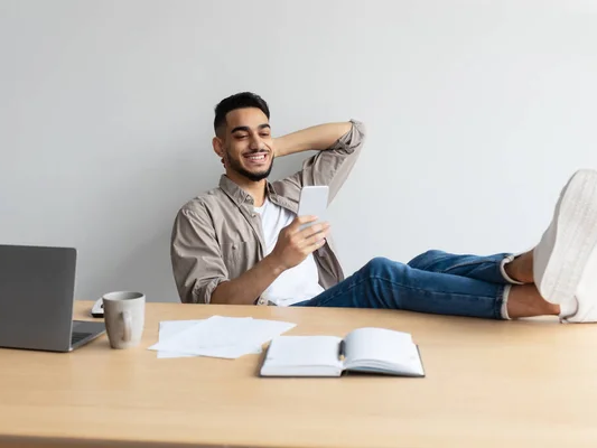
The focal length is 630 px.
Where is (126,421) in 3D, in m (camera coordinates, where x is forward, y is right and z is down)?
(0.79, -0.22, 0.25)

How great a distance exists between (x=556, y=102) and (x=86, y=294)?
1.91 m

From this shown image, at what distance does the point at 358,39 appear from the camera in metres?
2.27

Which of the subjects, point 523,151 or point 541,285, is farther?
point 523,151

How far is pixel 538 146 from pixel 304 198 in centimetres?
112

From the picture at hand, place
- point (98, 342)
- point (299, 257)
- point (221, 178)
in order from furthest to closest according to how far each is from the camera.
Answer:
point (221, 178)
point (299, 257)
point (98, 342)

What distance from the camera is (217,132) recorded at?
2.21 metres

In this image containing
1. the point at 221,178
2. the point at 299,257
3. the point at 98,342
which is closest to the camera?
the point at 98,342

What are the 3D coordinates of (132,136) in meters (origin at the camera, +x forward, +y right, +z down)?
(2.38, -0.63, -0.33)

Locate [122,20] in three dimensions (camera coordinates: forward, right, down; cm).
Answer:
(233, -65, -75)

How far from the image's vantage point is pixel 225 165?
2200 mm

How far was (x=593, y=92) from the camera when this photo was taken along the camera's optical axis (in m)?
2.23

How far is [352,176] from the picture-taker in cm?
235

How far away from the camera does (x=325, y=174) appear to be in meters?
2.28

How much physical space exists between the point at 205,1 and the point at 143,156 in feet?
2.01

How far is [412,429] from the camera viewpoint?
77cm

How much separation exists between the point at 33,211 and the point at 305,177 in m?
1.08

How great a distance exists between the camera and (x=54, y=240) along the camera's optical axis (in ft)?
8.08

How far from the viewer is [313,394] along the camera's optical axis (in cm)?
89

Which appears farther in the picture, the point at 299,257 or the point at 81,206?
the point at 81,206

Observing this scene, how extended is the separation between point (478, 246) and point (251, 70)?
1.06m

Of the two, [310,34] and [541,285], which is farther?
[310,34]

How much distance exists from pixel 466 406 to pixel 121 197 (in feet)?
6.03
